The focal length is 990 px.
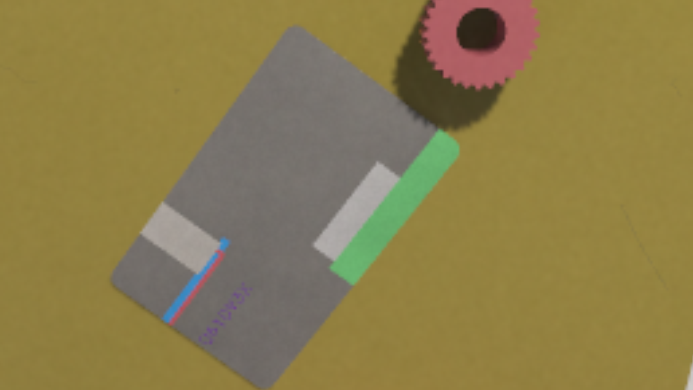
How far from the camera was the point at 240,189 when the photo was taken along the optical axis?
0.257 m

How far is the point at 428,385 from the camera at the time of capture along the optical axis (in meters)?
0.272

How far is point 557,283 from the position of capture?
264 millimetres

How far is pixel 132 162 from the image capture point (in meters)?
0.257

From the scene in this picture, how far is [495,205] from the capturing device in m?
0.259

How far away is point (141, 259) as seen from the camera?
26.2cm
